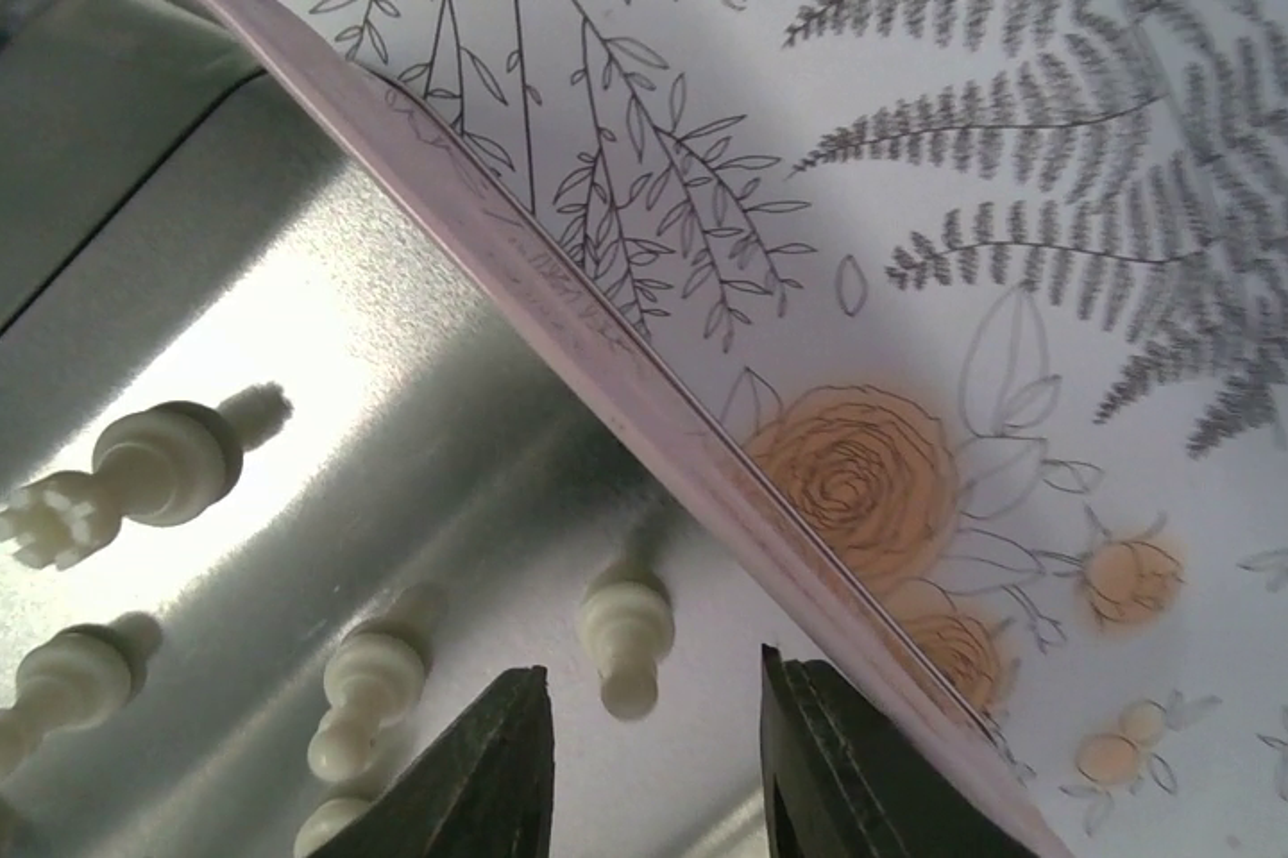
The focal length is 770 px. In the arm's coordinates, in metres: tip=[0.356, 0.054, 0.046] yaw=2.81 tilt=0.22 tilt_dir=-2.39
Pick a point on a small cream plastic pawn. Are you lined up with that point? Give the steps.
Small cream plastic pawn: pixel (625, 624)
Going straight down, the gripper lands at: (657, 603)
Gap right in the image ≈ -0.005 m
Gap up in the image ≈ -0.003 m
Image right, in the arm's axes = (cos(yaw), sin(yaw)) = (cos(2.81), sin(2.81)) = (-0.946, 0.326)
Image up, in the arm's axes = (-sin(yaw), cos(yaw)) = (-0.326, -0.946)
Move = gap right × image right + gap up × image up = -0.005 × (-0.946, 0.326) + (-0.003) × (-0.326, -0.946) = (0.006, 0.001) m
Goal = tip + move = (0.356, 0.054) + (0.006, 0.001) = (0.362, 0.055) m
Length of the move = √(0.006² + 0.001²) = 0.006 m
Lined up (within 0.02 m)? 0.006 < 0.02, so yes
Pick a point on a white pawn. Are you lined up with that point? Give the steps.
White pawn: pixel (72, 671)
Going straight down, the gripper lands at: (657, 603)
Gap right in the image ≈ -0.093 m
Gap up in the image ≈ -0.008 m
Image right, in the arm's axes = (cos(yaw), sin(yaw)) = (cos(2.81), sin(2.81)) = (-0.946, 0.326)
Image up, in the arm's axes = (-sin(yaw), cos(yaw)) = (-0.326, -0.946)
Move = gap right × image right + gap up × image up = -0.093 × (-0.946, 0.326) + (-0.008) × (-0.326, -0.946) = (0.091, -0.023) m
Goal = tip + move = (0.356, 0.054) + (0.091, -0.023) = (0.447, 0.031) m
Length of the move = √(0.091² + (-0.023)²) = 0.094 m
Lined up (within 0.02 m)? 0.094 ≥ 0.02, so no
